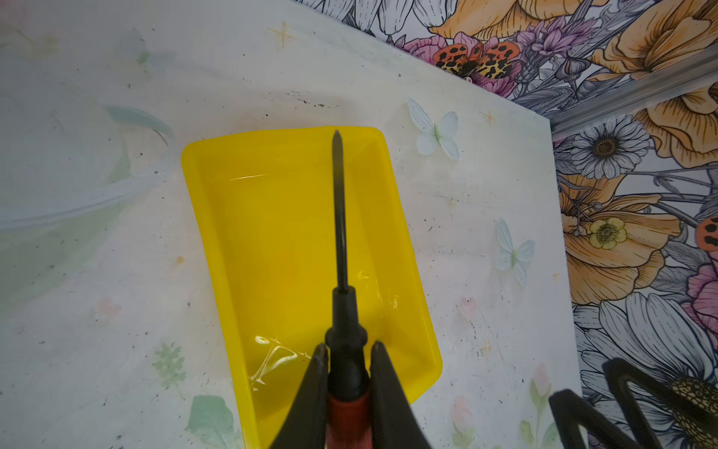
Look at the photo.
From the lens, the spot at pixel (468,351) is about 36.4 cm away.
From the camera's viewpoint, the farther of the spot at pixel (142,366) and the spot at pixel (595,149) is the spot at pixel (595,149).
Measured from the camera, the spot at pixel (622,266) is 49.4 cm away.
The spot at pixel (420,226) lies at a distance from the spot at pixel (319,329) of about 18.9 cm.
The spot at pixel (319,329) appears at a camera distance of 27.2 cm.
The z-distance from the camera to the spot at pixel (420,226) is 36.0 cm.
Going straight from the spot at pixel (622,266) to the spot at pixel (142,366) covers 76.3 cm.
